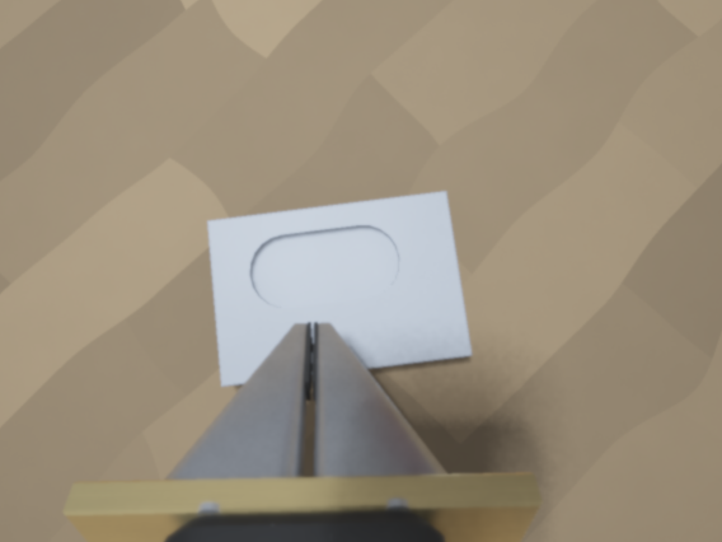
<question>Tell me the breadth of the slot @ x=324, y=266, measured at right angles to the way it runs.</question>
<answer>1.0 in.</answer>
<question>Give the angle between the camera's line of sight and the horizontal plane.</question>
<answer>86°.</answer>
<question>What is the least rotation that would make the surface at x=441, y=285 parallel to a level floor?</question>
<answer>0°.</answer>
